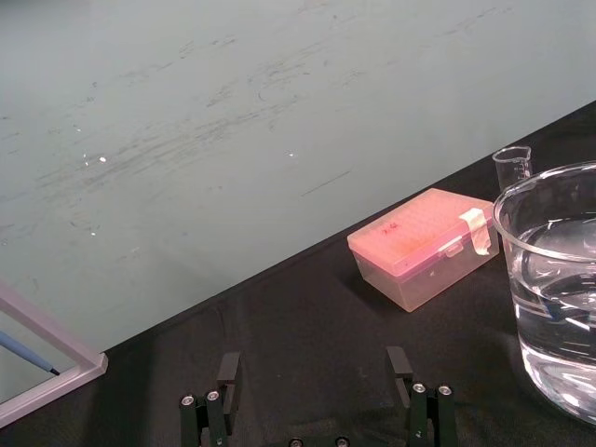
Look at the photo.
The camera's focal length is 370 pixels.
[request] Camera distance of point (575, 92)?
[1] 845 mm
[2] 1756 mm
[reply] [1] 845 mm
[request] Camera distance of point (60, 138)?
[1] 133 mm
[2] 539 mm
[3] 268 mm
[reply] [2] 539 mm
[request] Camera distance of point (284, 177)?
[1] 1387 mm
[2] 2787 mm
[3] 691 mm
[4] 344 mm
[reply] [3] 691 mm
[request] Camera distance of point (53, 33)?
[1] 494 mm
[2] 2000 mm
[3] 788 mm
[4] 1255 mm
[reply] [1] 494 mm
[request] Camera distance of point (312, 225)?
[1] 353 mm
[2] 745 mm
[reply] [2] 745 mm
[request] Camera distance of point (143, 174)?
[1] 324 mm
[2] 94 mm
[3] 175 mm
[4] 601 mm
[reply] [4] 601 mm
[request] Point (448, 320) closer than 100 mm to the lens?
[1] Yes
[2] No
[reply] [2] No
[request] how far away is point (312, 225) from point (53, 33)
[1] 779 mm
[2] 508 mm
[reply] [2] 508 mm
